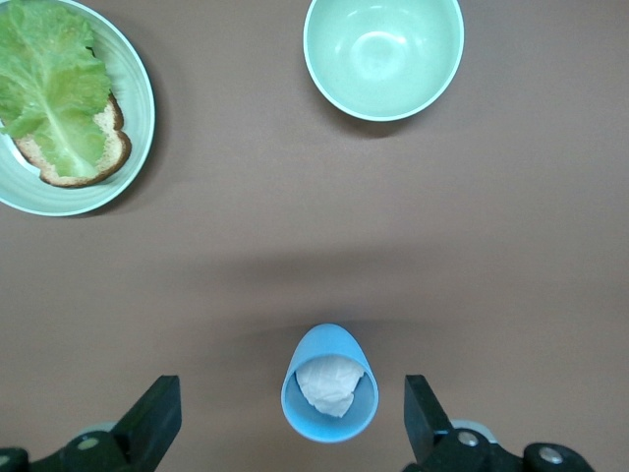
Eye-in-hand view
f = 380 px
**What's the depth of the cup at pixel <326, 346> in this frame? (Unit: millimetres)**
323

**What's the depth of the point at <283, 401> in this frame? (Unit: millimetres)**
316

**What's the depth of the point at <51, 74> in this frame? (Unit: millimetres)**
334

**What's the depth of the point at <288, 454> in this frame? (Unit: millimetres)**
423

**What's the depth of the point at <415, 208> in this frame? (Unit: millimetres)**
386

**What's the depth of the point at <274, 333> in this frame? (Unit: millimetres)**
403

